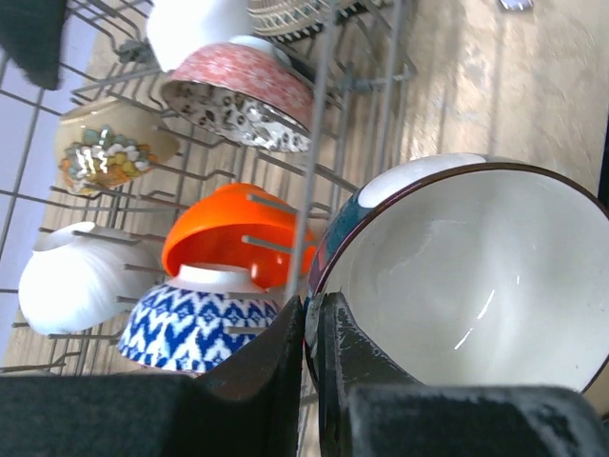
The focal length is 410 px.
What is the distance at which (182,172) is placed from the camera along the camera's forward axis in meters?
0.44

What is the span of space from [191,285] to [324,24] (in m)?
0.20

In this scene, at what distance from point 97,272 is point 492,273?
320mm

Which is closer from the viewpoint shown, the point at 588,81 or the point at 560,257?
the point at 560,257

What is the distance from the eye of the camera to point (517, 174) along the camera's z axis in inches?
5.12

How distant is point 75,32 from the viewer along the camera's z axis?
65.9 cm

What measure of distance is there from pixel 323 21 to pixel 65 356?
0.50m

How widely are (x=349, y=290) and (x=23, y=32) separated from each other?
0.599 feet

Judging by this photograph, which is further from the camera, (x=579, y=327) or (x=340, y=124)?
(x=340, y=124)

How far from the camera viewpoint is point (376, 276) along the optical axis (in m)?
0.16

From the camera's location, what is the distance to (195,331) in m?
0.24

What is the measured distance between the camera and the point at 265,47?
28.7 centimetres

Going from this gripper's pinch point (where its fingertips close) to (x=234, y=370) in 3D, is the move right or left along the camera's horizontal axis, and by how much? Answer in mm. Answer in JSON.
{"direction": "left", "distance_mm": 19}

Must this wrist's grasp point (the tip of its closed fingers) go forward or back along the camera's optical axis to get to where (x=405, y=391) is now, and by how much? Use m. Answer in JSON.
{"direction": "back", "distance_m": 0.116}

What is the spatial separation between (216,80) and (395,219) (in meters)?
0.16

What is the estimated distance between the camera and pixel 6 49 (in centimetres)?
19.5

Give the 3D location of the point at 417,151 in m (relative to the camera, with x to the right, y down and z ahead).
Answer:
(0.093, -0.063, 0.329)

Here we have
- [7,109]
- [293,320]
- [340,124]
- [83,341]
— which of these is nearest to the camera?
[293,320]

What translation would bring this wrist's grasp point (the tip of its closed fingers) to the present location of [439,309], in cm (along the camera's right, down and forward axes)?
(5.2, 0.8, 2.2)

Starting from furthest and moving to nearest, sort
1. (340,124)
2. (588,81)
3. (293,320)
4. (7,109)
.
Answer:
1. (7,109)
2. (340,124)
3. (588,81)
4. (293,320)

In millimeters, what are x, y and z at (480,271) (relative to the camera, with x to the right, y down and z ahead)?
(74, 18, 166)

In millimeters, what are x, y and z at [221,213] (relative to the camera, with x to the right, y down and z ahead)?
(-52, -9, 267)

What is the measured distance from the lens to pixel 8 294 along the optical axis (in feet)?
2.11

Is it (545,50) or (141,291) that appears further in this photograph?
(141,291)

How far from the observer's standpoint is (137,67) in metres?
0.58

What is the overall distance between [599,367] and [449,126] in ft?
0.73

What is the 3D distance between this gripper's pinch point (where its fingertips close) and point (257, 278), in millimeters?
171
